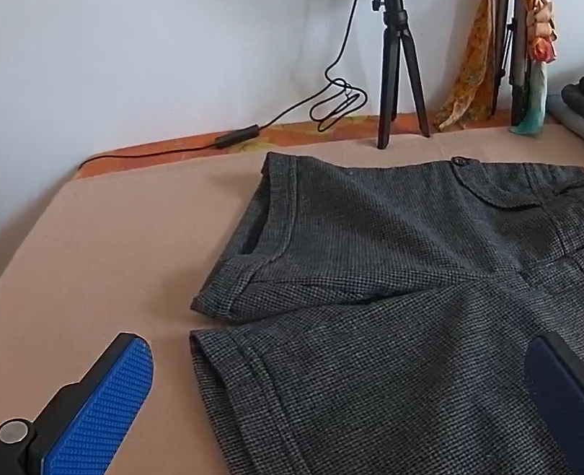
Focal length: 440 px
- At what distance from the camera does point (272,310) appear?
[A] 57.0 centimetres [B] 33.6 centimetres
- [B]
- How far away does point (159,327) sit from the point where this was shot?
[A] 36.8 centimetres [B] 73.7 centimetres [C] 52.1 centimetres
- [A]
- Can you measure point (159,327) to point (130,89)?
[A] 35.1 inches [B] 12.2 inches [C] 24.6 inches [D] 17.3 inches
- [D]
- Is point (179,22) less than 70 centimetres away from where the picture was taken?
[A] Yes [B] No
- [A]
